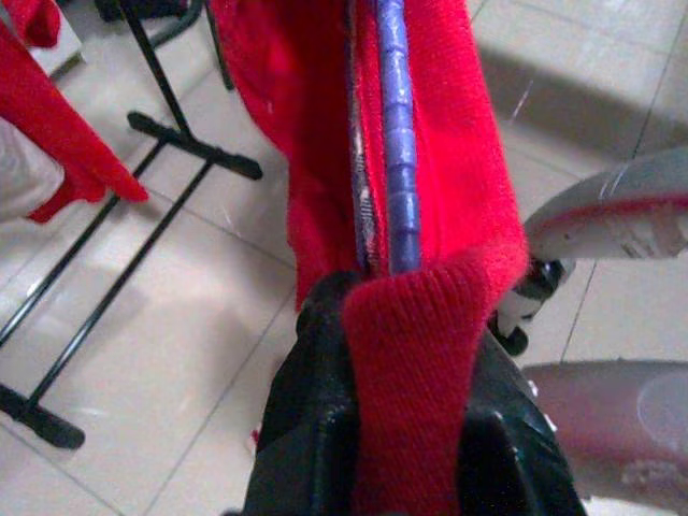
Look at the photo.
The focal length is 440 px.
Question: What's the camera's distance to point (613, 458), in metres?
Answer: 0.282 metres.

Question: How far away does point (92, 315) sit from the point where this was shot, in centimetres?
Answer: 90.0 centimetres.

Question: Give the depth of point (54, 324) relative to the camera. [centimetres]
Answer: 89.4 centimetres.

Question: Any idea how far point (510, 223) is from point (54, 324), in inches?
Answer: 41.1 inches.

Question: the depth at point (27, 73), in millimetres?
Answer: 555 millimetres.

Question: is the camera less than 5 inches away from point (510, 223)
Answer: Yes.

